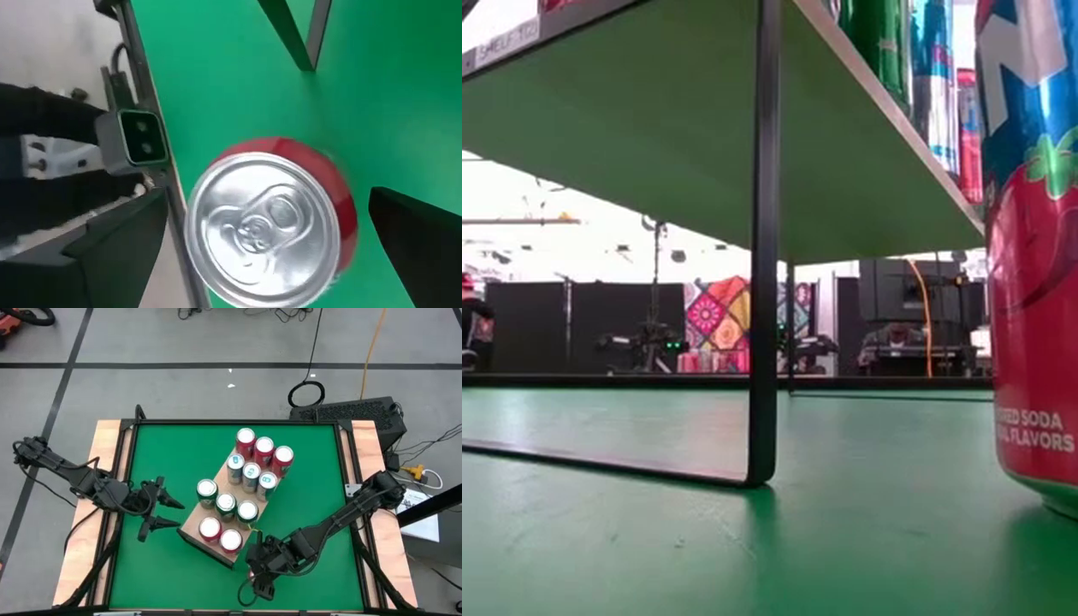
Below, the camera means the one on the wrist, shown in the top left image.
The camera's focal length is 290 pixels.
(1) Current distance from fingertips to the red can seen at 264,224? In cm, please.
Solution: 1.5 centimeters.
